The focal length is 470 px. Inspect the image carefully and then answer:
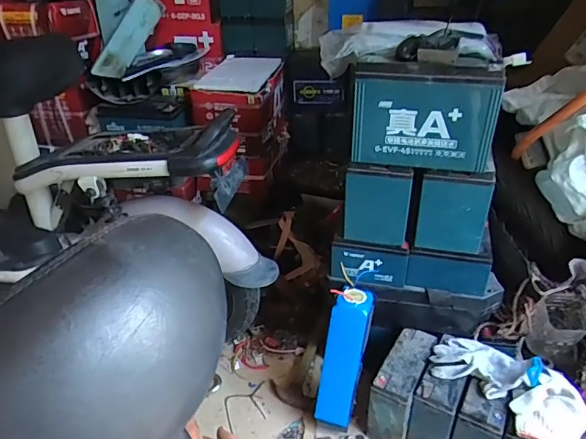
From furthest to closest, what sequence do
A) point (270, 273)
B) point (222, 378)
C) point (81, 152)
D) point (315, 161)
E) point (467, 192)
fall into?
point (315, 161)
point (222, 378)
point (270, 273)
point (81, 152)
point (467, 192)

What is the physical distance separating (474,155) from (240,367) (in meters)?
0.72

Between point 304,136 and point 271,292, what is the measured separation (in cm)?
49.1

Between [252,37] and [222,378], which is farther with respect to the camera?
[252,37]

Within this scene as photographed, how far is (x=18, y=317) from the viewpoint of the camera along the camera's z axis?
0.544ft

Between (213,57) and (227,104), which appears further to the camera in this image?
(213,57)

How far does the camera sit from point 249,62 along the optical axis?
1.34 meters

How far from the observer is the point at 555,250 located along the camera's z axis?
92.3cm

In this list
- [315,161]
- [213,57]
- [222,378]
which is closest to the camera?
[222,378]

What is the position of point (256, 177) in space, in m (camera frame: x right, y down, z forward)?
(-0.101, -0.116, 1.285)

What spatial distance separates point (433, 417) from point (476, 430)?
77 mm

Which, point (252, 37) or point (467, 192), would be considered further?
point (252, 37)

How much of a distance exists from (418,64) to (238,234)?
1.550 feet

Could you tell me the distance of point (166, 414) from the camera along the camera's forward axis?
0.627 ft

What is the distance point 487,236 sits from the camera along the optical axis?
0.86 metres

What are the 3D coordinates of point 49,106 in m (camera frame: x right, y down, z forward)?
(-0.662, -0.308, 1.276)

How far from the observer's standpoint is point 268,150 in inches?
50.89

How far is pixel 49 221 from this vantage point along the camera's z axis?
39.75 inches

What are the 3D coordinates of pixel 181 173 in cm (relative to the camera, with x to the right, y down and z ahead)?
(-19.4, -8.0, 81.4)

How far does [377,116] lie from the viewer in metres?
0.75

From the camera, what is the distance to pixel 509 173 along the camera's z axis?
3.029ft

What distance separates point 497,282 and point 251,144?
68.6 cm

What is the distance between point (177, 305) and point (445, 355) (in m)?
0.81
